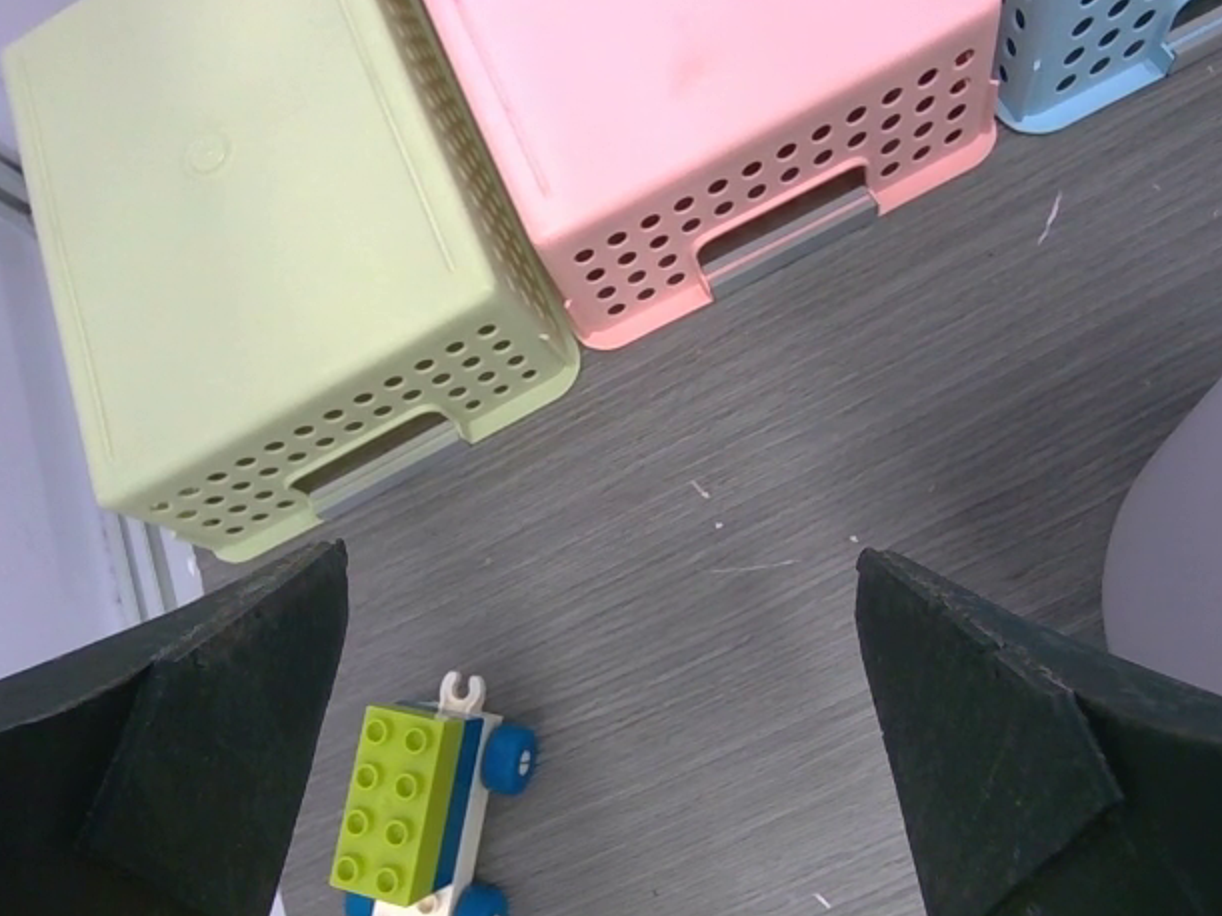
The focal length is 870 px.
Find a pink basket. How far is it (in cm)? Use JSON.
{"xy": [675, 99], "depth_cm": 32.6}
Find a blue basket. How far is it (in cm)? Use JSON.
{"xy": [1089, 27], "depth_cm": 33.1}
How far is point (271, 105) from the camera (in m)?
0.377
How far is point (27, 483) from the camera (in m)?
0.462
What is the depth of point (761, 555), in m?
0.359
